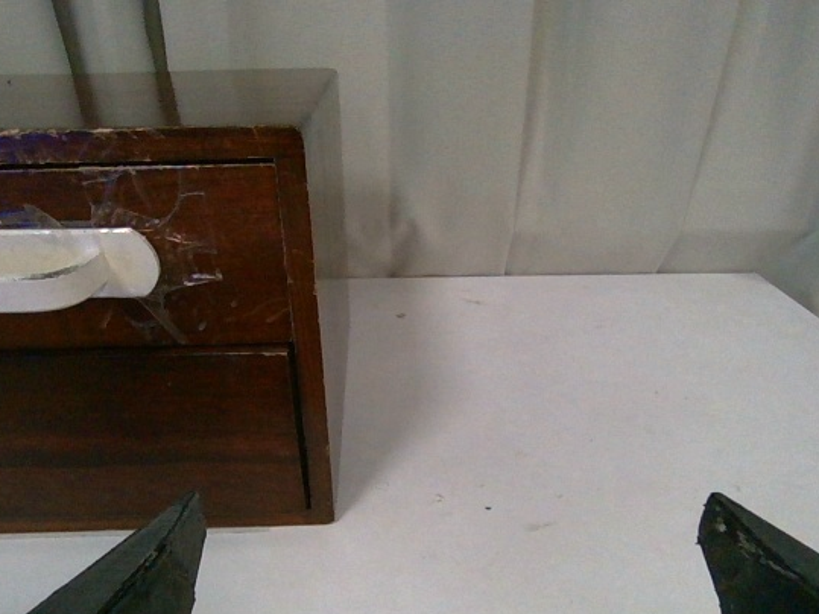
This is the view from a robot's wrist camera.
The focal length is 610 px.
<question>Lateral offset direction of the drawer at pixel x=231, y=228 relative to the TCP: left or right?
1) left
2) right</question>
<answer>1) left</answer>
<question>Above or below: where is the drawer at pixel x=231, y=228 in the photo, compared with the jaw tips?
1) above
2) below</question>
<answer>1) above</answer>
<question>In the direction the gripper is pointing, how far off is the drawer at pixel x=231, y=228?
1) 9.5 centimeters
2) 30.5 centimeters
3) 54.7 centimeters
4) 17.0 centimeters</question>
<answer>4) 17.0 centimeters</answer>
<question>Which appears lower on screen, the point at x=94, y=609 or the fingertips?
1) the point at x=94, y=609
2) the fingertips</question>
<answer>1) the point at x=94, y=609</answer>
